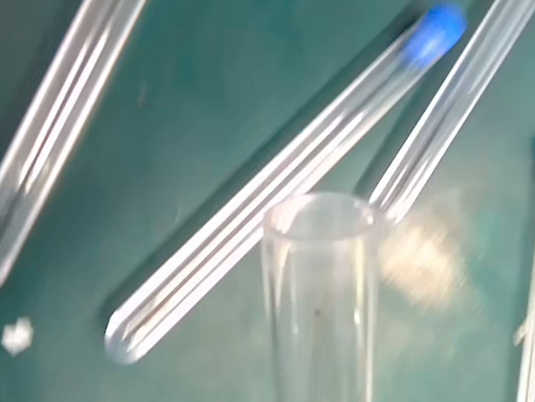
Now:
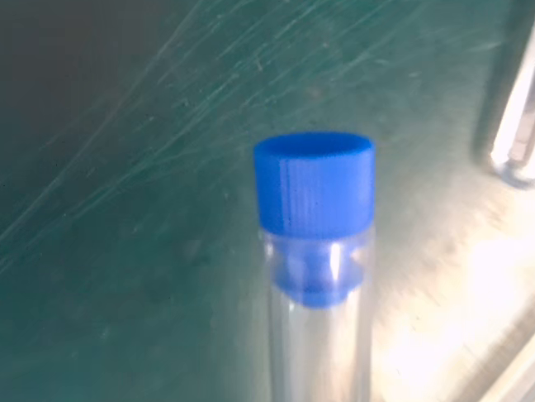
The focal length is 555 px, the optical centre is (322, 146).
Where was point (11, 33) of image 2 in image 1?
out of view
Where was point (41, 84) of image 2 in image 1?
out of view
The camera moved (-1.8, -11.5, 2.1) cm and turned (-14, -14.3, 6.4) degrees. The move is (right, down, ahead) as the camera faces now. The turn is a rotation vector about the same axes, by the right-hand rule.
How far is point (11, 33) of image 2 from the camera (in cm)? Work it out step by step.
In image 1: out of view, so can't triangulate
Depth ≈ 12.9 cm
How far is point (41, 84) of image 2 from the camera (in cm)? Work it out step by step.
In image 1: out of view, so can't triangulate
Depth ≈ 13.2 cm
